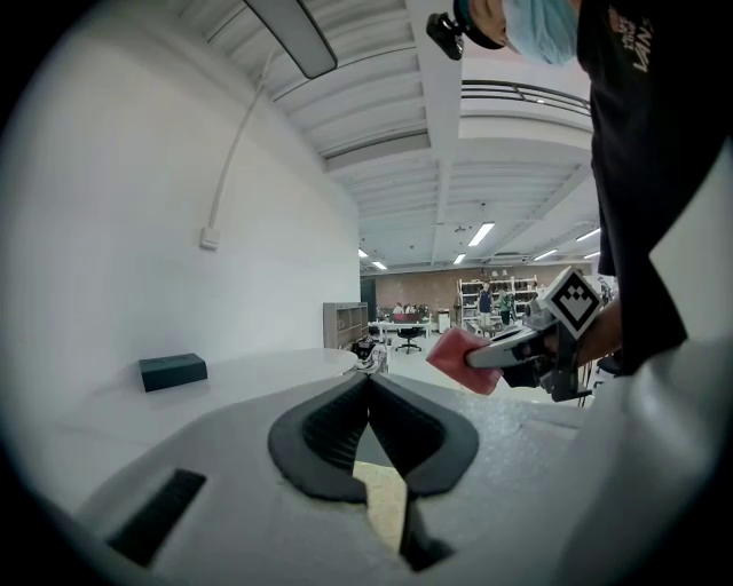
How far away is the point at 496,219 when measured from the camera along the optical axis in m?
2.724

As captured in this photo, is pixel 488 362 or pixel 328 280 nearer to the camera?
pixel 488 362

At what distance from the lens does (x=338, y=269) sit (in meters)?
1.882

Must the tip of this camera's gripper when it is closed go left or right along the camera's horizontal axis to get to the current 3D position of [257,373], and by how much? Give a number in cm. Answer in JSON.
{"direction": "left", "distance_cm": 44.9}

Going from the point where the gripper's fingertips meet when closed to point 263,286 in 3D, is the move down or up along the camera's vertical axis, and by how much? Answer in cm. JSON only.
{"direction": "up", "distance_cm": 7.6}

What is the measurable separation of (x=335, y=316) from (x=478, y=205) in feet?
9.563

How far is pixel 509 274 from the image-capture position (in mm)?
4504

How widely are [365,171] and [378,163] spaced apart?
1.534 feet

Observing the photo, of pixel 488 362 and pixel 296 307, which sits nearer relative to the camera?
pixel 488 362

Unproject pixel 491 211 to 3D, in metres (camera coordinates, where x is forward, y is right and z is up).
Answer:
(2.563, 2.306, 1.448)

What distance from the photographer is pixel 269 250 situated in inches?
38.76

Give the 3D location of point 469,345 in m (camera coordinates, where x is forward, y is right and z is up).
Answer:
(0.214, 0.145, -0.077)

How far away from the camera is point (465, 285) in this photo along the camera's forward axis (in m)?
4.629

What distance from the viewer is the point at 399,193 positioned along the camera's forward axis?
91.51 inches

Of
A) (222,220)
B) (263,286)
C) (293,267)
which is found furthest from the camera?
(293,267)

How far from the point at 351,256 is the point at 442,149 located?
62.07 inches

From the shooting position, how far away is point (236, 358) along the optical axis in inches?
28.75

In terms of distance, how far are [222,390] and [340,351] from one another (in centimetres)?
64.6

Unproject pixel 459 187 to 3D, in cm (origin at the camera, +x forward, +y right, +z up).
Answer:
(204.7, 133.8, 146.6)

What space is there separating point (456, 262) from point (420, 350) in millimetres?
2685

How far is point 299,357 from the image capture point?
86.7cm

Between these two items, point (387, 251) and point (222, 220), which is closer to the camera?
point (222, 220)

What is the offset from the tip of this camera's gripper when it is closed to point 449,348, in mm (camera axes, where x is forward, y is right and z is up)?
(108, 109, -27)

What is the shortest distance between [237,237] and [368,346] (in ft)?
4.926

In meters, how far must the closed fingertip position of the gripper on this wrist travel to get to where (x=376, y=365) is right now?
1.540

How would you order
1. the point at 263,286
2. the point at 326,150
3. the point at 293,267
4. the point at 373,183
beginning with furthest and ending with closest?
the point at 373,183
the point at 326,150
the point at 293,267
the point at 263,286

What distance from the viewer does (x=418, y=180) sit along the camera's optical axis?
200.2cm
